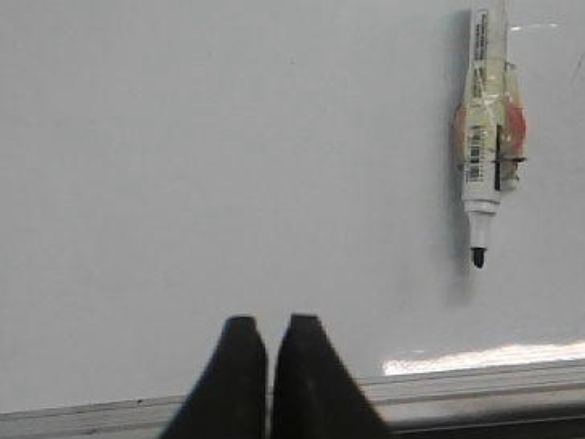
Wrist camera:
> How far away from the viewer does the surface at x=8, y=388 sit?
32.9 cm.
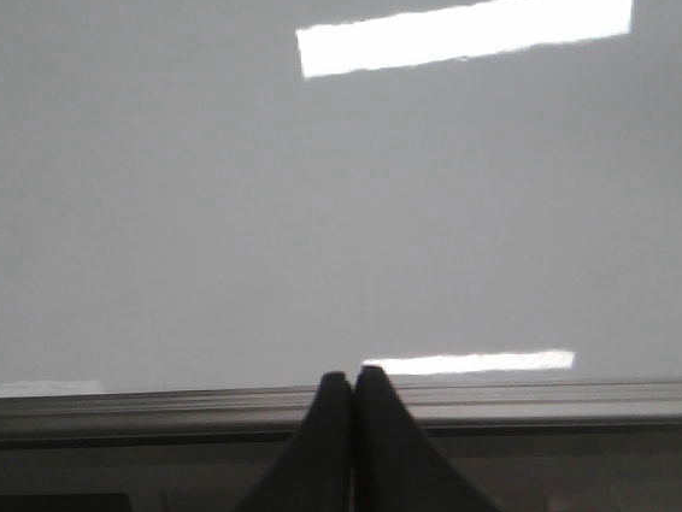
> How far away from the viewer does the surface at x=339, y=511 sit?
6.9 cm.
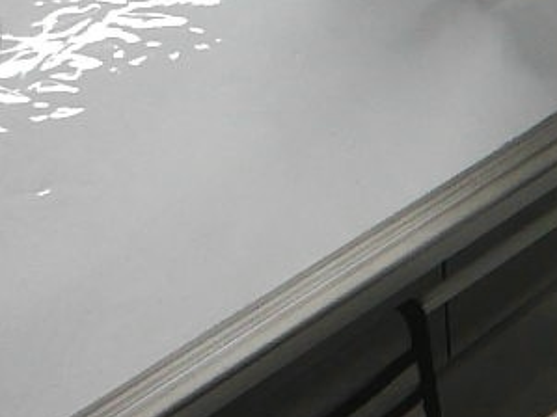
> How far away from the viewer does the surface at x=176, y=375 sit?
33.8 cm.
